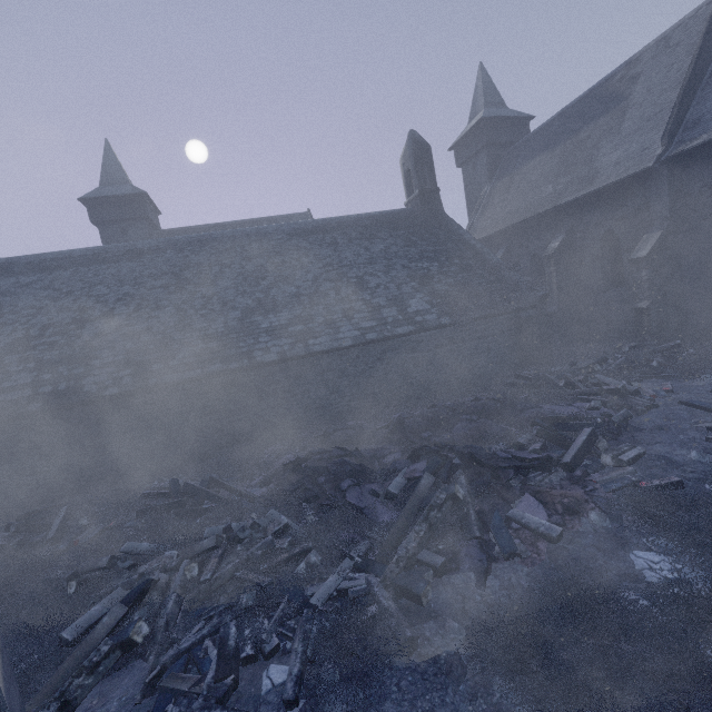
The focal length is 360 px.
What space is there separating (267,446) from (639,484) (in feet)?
33.1

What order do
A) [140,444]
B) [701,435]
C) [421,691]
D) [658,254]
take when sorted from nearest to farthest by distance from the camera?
[421,691], [701,435], [140,444], [658,254]

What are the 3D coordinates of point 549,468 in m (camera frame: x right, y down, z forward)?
(3.69, 2.16, 6.80)

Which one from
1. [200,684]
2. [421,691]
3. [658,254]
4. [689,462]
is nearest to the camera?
[421,691]

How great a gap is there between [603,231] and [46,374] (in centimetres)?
2210

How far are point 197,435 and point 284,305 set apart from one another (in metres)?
5.65

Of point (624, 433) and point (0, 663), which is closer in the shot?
point (0, 663)

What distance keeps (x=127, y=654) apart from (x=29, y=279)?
16421 mm

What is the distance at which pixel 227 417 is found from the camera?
11.9 m

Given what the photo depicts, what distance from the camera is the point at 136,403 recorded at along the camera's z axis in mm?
11164

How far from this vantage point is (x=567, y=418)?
854cm

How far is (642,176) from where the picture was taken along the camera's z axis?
1387 cm

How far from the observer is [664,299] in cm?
1353

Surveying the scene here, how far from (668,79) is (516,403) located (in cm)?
1541

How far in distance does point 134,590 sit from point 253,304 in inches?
408

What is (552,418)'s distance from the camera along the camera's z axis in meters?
8.38

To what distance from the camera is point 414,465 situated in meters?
7.36

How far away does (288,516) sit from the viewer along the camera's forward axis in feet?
22.2

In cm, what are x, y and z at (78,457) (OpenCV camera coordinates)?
(-845, 310, 1084)

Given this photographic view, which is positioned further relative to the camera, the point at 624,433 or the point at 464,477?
the point at 624,433

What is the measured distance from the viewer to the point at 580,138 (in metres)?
18.1

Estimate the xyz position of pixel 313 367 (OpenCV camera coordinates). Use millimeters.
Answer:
(-1512, 412, 12570)

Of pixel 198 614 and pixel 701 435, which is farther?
pixel 701 435
